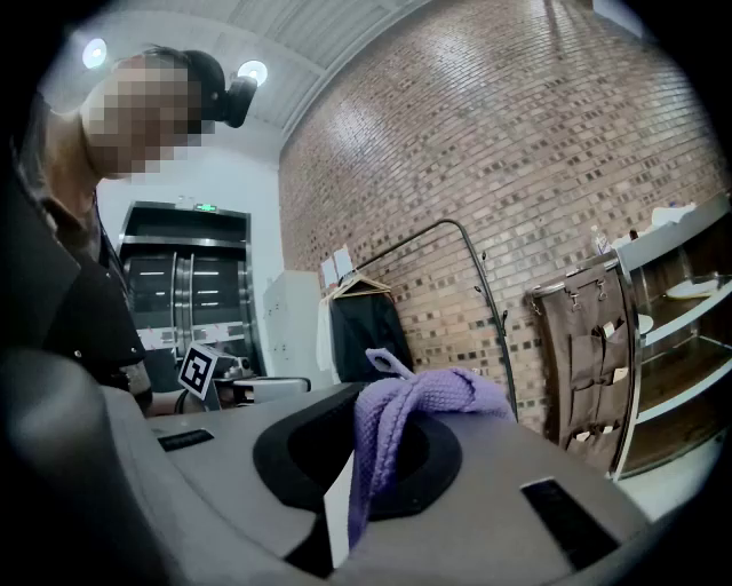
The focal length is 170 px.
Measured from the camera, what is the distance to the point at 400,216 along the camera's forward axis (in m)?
1.256

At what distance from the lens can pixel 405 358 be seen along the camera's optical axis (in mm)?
1161

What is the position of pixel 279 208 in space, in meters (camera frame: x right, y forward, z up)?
(-1.569, 2.750, 1.513)

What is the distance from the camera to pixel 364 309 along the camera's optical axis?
1.193m

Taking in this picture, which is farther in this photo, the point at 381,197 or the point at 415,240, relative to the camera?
the point at 381,197

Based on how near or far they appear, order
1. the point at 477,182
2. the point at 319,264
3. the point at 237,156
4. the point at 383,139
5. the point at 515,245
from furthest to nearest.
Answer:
the point at 237,156
the point at 319,264
the point at 383,139
the point at 477,182
the point at 515,245

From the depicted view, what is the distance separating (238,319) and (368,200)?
2224 millimetres

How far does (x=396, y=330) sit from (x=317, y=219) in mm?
1599

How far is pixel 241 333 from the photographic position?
203.2 centimetres

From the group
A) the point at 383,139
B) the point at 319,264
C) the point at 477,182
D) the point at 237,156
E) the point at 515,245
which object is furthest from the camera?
the point at 237,156

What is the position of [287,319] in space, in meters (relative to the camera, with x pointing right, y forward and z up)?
(-0.789, 1.628, -0.267)

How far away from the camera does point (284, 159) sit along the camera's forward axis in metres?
2.765

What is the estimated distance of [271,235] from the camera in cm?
256.0

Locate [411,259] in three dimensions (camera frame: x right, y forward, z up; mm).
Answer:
(319, 1220, 244)

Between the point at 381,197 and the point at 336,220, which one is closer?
the point at 381,197

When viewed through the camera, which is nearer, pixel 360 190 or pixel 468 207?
pixel 468 207

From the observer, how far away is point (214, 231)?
202.4 cm

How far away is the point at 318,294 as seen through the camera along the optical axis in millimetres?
1899

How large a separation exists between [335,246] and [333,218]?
0.331m

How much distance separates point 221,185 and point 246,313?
223.1 centimetres

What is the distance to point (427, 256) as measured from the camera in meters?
1.142

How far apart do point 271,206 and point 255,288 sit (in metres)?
1.559

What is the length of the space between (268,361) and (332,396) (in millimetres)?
2494
